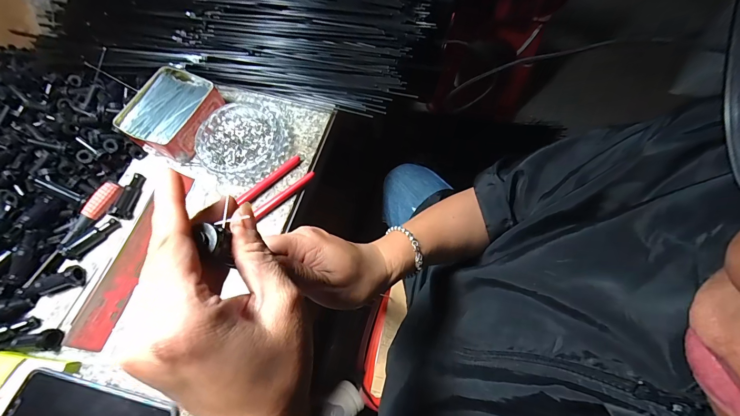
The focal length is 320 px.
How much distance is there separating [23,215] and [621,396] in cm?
62.3

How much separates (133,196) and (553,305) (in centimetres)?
51.6

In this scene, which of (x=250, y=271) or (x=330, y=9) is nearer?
(x=250, y=271)

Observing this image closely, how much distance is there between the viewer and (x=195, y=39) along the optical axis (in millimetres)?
501

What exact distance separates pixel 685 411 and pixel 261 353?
0.644 ft

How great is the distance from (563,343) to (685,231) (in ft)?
0.332

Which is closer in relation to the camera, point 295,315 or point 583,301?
point 295,315

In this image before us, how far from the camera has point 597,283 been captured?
21.2 cm

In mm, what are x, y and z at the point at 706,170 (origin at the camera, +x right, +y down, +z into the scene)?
(221, -24, 209)

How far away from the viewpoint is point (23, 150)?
0.438m

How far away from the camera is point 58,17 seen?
1.655 ft

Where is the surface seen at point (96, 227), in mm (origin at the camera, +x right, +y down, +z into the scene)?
(-363, 26, 421)

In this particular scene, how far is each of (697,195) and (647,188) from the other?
1.56 inches

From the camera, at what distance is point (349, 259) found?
24.0 cm

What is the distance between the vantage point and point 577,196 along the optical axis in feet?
0.859

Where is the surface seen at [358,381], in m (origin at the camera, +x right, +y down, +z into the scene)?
(-0.029, 0.426, 0.780)

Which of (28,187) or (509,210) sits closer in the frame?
(509,210)

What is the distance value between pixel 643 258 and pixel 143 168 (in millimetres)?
582

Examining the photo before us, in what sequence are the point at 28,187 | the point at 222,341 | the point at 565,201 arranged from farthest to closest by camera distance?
the point at 28,187 → the point at 565,201 → the point at 222,341

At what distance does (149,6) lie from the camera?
1.649 feet

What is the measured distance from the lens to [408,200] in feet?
2.101

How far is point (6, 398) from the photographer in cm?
33.3

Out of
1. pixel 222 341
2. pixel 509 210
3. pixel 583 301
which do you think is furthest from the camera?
pixel 509 210
